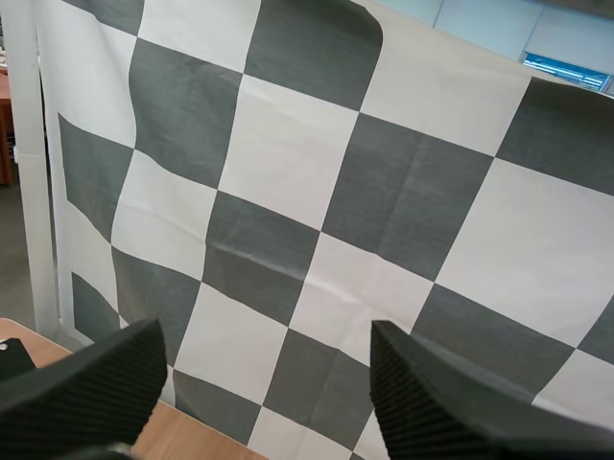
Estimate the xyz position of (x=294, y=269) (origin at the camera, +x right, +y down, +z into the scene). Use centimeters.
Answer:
(-2.1, 5.0, 51.8)

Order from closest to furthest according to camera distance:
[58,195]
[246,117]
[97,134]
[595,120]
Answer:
[595,120]
[246,117]
[97,134]
[58,195]

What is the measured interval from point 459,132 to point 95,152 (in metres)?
0.522

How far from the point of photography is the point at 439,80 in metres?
0.390

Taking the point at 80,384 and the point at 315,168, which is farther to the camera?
the point at 315,168

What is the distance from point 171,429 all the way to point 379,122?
1.868ft

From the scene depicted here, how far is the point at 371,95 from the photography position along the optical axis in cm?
41.8

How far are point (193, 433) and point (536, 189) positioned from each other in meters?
0.607

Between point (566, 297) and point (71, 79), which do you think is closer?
point (566, 297)

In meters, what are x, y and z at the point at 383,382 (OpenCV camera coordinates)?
(0.020, 0.040, 0.101)

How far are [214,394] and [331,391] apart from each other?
0.665ft

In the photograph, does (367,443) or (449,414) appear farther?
(367,443)

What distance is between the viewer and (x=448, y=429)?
0.215 ft

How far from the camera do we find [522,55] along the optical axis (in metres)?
2.502

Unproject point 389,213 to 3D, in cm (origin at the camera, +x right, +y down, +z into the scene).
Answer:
(9.6, -2.5, 44.4)

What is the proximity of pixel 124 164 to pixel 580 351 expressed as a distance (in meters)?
0.636

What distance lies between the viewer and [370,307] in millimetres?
492

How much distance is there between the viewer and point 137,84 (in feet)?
1.670

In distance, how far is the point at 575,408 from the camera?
0.414 metres

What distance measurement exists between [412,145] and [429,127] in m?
0.025

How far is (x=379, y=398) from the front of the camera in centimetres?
10.3

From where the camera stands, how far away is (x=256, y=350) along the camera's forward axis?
0.573m

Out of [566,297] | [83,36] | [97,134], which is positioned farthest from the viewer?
[97,134]
